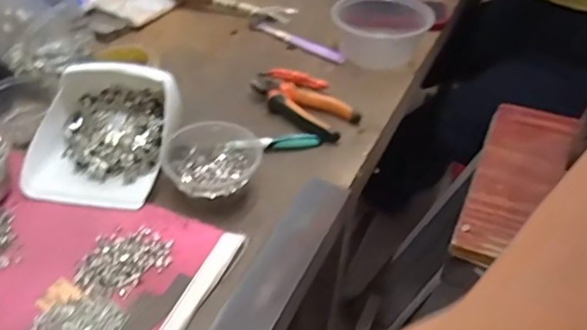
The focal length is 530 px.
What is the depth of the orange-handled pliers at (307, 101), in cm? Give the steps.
Edge pixels: (257, 75), (359, 123)
Actual span across the line of sight ≈ 14.5 cm
Apparent span = √((359 - 257)² + (123 - 75)²) = 113 px
Distance = focal length × actual span / apparent span = 530 × 14.5 / 113 = 68.0 cm
